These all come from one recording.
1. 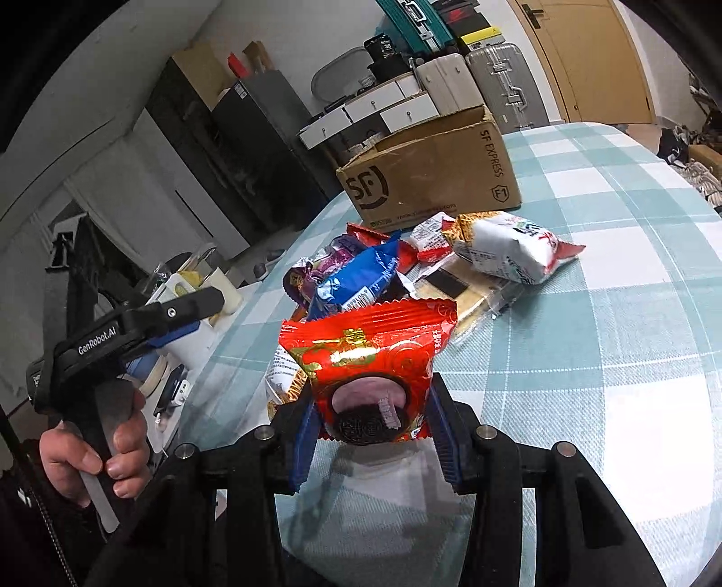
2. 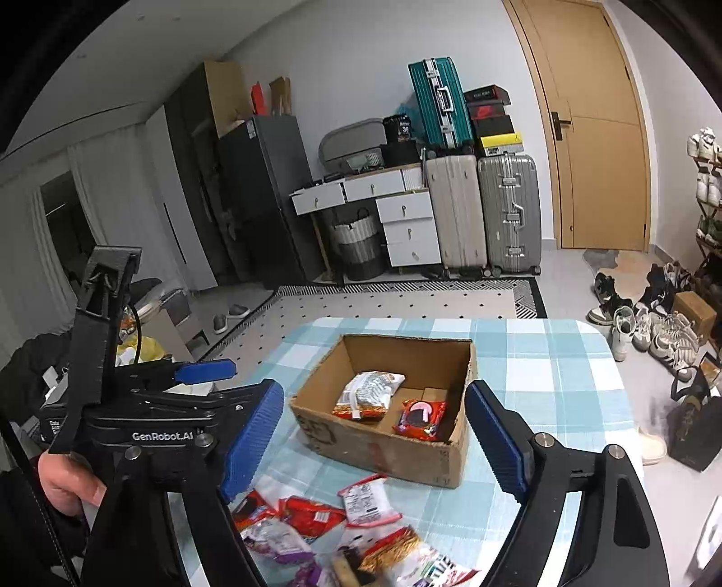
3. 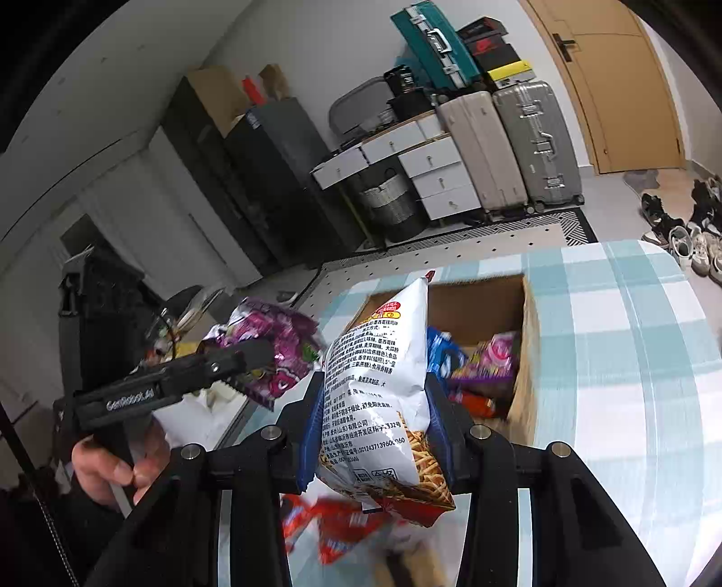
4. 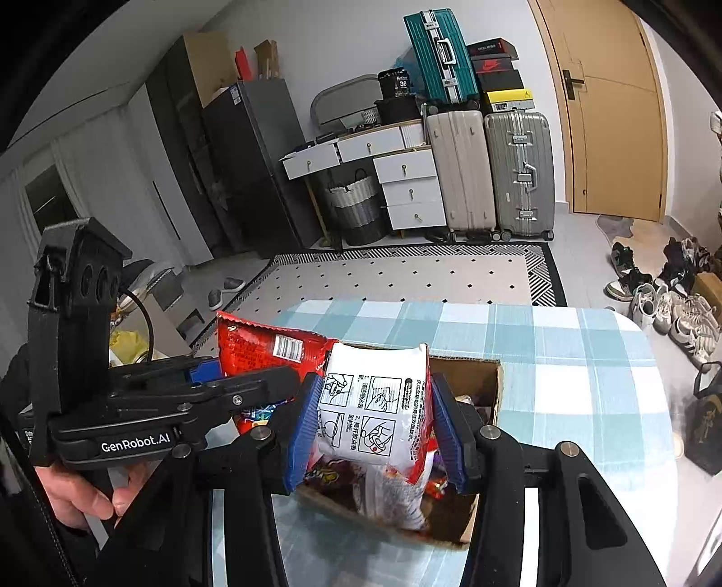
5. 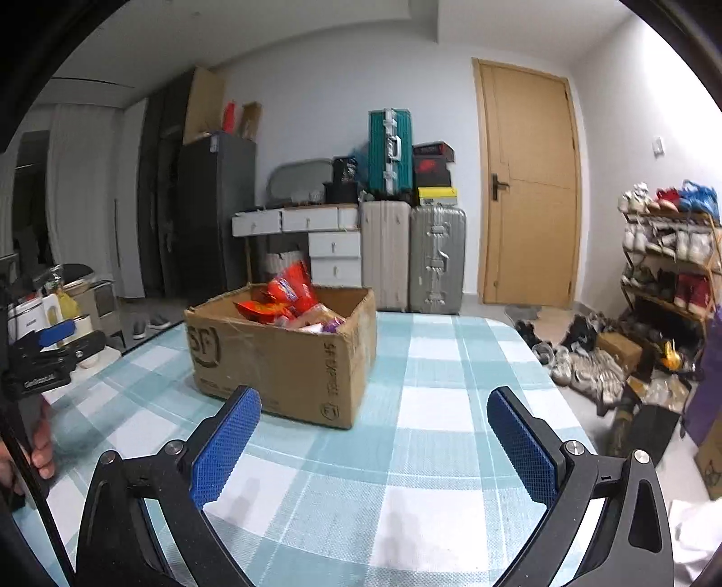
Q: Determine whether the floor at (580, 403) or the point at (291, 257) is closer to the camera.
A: floor at (580, 403)
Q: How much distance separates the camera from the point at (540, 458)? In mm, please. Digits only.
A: 64
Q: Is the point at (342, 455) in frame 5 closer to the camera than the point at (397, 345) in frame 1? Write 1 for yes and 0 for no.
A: 0
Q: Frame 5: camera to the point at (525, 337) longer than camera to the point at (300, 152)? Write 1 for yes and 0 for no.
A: 0
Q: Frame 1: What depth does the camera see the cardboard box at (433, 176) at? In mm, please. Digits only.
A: 265
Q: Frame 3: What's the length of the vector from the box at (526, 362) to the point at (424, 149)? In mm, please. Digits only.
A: 1586
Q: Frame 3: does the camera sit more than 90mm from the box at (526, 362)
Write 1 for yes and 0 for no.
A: 1
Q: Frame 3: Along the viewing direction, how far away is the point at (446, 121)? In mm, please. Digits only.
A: 1221
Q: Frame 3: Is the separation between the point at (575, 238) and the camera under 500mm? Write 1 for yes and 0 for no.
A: 0
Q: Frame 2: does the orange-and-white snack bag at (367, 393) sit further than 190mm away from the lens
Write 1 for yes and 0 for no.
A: 1
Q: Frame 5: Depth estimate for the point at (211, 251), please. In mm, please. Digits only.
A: 1881
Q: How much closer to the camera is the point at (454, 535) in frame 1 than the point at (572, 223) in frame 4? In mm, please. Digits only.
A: 1351
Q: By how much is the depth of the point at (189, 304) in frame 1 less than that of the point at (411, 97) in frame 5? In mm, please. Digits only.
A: 1613
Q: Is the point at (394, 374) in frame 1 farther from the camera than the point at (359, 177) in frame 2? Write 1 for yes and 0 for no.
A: 0
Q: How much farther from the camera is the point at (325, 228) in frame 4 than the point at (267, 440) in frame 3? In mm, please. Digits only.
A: 1945
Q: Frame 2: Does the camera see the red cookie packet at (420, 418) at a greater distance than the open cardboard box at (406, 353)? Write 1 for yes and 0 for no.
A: 0
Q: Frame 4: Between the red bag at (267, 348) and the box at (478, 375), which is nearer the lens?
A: red bag
